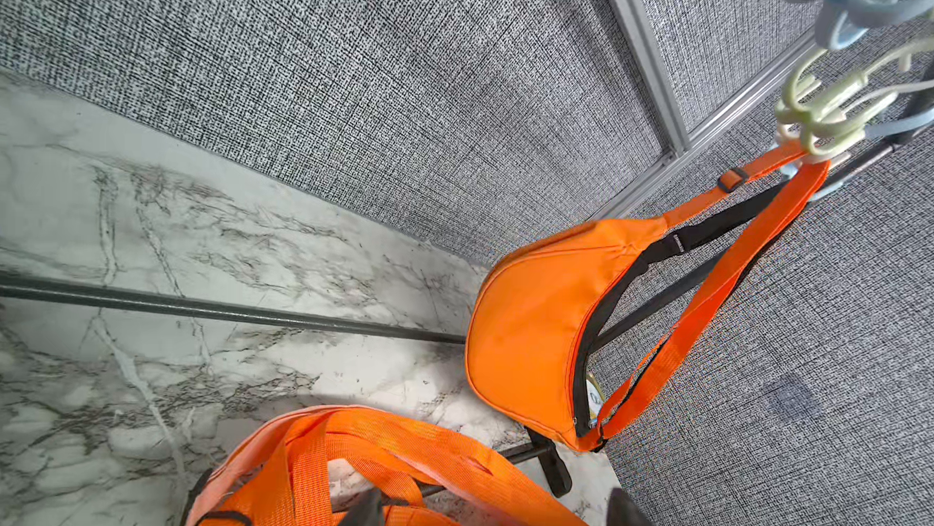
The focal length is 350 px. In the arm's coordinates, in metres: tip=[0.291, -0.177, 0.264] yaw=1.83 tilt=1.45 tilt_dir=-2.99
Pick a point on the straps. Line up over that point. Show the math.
Straps: pixel (410, 447)
Spot straight below the gripper: below the image
Gap right in the image: about 0.094 m
Gap up in the image: about 0.156 m
Image right, in the arm's axes = (cos(yaw), sin(yaw)) = (cos(1.83), sin(1.83)) = (-0.256, 0.967)
Image up, in the arm's axes = (-sin(yaw), cos(yaw)) = (-0.967, -0.256)
Move = gap right * image right + gap up * image up = 0.094 * (-0.256, 0.967) + 0.156 * (-0.967, -0.256) = (-0.175, 0.051) m
Goal = tip + move = (0.291, -0.177) + (-0.175, 0.051) = (0.116, -0.126) m
Distance to move = sqrt((-0.175)^2 + 0.051^2) = 0.182 m
Already lined up (within 0.02 m)? 0.182 >= 0.02, so no
